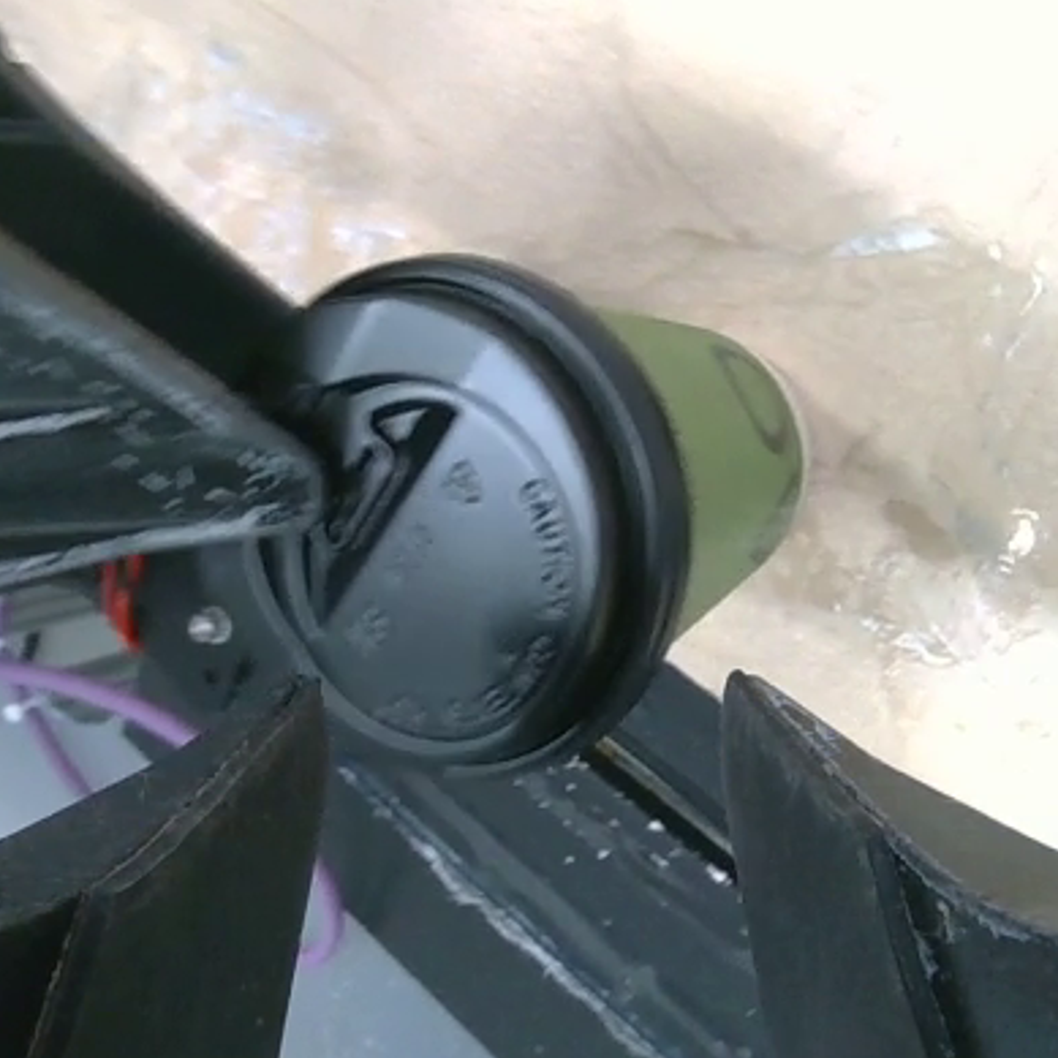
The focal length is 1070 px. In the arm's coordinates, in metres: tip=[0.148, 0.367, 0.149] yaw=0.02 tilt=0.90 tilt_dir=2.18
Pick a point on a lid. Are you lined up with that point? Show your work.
Lid: pixel (471, 542)
Where the gripper would land if it went straight down: (565, 682)
Offset right in the picture ≈ -0.017 m
Offset up in the picture ≈ 0.019 m
Picture right, in the arm's axes = (cos(yaw), sin(yaw)) = (cos(0.02), sin(0.02)) = (1.000, 0.020)
Picture up, in the arm's axes = (-sin(yaw), cos(yaw)) = (-0.020, 1.000)
Move = offset right · picture right + offset up · picture up = -0.017 · (1.000, 0.020) + 0.019 · (-0.020, 1.000) = (-0.017, 0.019) m
New position = tip + move = (0.148, 0.367) + (-0.017, 0.019) = (0.131, 0.386) m
Distance to move = √((-0.017)² + 0.019²) = 0.025 m
Lined up (within 0.02 m)? 0.025 ≥ 0.02, so no
